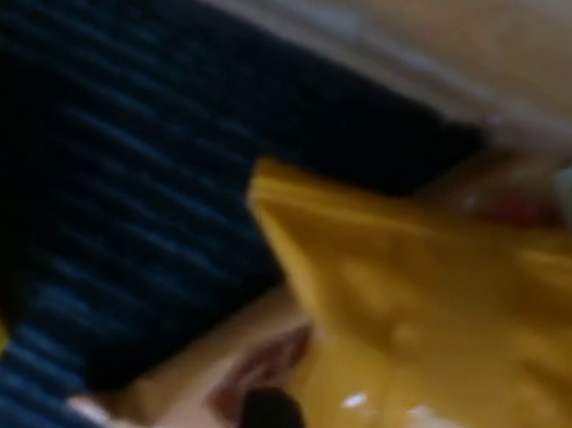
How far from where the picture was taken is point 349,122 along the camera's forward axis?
168 mm

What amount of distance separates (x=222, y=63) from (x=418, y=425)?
6.7cm

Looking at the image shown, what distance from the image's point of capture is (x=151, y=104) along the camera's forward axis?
0.165 m

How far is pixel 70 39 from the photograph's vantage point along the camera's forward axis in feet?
0.534

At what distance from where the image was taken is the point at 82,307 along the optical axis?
0.553 feet

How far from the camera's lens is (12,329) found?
16.8 centimetres

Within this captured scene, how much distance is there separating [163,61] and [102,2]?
1.4cm

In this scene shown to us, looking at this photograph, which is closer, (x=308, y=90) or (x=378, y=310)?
(x=378, y=310)

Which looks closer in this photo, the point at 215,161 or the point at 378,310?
the point at 378,310

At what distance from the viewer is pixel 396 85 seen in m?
0.168

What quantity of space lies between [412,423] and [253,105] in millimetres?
61

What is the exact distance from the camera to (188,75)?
165 mm

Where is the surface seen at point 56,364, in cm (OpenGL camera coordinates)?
(-3.8, -2.5, -16.9)

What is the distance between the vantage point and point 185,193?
16.7cm

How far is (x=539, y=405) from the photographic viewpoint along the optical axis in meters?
0.130

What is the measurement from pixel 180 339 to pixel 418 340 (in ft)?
0.164

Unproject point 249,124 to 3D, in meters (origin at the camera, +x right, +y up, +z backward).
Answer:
(-0.006, 0.015, -0.167)

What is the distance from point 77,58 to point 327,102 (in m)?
0.041

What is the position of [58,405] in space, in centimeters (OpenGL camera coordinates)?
(-3.8, -3.2, -17.0)

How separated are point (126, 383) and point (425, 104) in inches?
2.65
